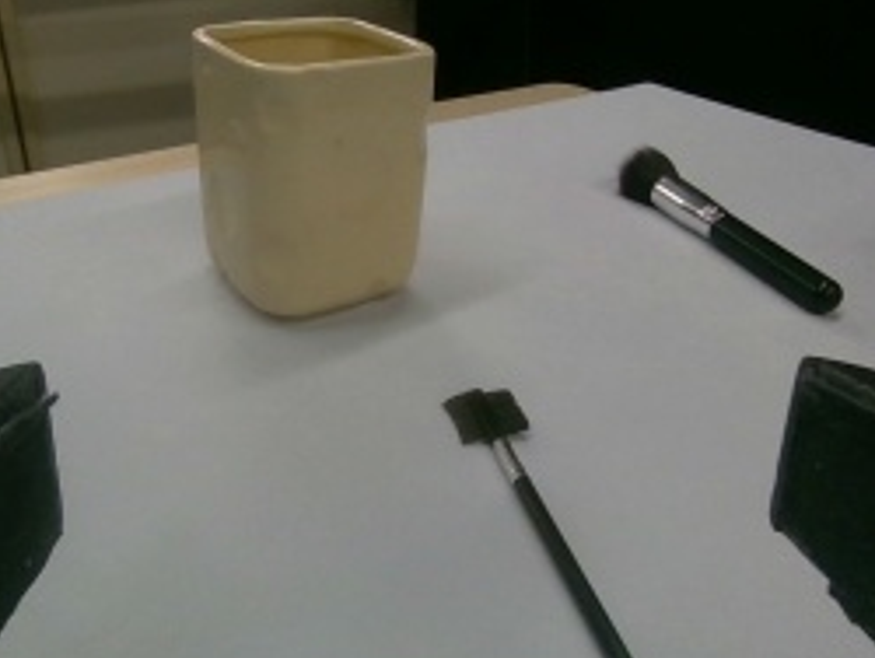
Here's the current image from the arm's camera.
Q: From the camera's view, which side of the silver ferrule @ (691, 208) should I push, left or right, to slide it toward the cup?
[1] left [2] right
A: [2] right
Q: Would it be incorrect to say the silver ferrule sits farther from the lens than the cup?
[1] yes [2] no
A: [2] no
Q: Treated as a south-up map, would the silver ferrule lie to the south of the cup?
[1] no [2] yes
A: [1] no
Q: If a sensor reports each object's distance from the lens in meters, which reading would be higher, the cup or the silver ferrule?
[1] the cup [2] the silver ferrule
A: [2] the silver ferrule
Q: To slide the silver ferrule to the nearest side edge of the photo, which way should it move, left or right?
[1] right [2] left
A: [1] right
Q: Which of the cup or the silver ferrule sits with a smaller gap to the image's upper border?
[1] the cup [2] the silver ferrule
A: [1] the cup
